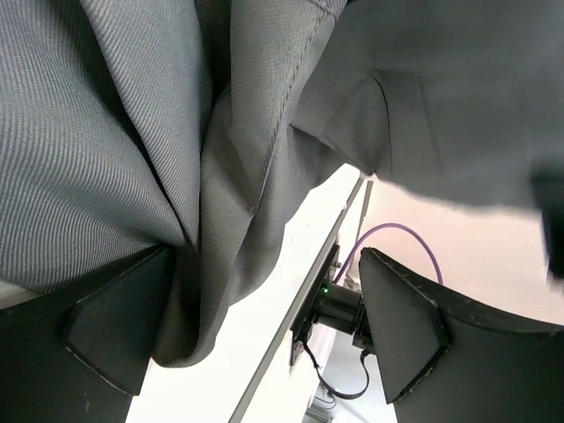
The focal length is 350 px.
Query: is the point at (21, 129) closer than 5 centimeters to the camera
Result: no
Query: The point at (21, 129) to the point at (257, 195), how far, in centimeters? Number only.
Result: 7.3
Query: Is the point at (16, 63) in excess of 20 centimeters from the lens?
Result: no
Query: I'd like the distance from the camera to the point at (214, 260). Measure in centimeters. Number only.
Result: 13.3
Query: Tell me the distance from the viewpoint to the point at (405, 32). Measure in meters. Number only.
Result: 0.130
